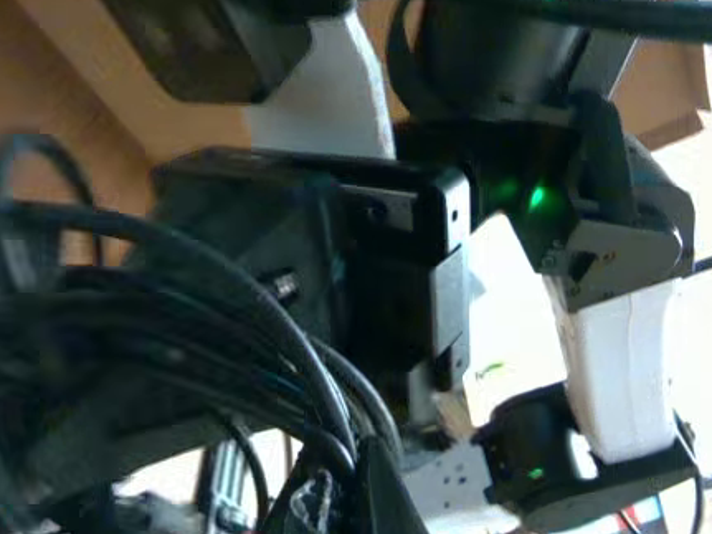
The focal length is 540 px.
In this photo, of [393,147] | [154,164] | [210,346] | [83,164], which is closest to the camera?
[210,346]

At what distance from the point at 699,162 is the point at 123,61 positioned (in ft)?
8.990

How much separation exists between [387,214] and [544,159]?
96 millimetres

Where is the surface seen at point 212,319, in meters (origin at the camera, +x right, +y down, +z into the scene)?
(-0.030, 0.011, 0.114)

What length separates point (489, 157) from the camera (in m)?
0.202

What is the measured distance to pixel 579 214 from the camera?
0.196 meters

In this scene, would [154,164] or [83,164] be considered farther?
[154,164]

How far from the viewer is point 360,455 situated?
3.28 inches

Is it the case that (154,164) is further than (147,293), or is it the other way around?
(154,164)

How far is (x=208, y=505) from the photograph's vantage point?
602 millimetres

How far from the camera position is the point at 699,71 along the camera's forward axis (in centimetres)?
81.4

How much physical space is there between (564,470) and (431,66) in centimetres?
31.3

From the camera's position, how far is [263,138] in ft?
0.569

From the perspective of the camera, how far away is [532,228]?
0.701 ft

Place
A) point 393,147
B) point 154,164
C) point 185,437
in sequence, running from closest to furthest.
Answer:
point 185,437 → point 393,147 → point 154,164

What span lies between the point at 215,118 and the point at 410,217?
74.6 cm

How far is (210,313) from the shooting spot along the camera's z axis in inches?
4.48

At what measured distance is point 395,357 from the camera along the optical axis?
151 mm

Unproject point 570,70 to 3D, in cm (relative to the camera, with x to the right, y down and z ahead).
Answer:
(7.4, -6.8, 18.5)

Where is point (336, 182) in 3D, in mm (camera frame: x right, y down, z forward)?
(-5, -22, 142)

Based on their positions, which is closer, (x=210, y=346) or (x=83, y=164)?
(x=210, y=346)

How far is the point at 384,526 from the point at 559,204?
0.548 ft

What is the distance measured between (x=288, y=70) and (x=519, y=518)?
37.7 centimetres
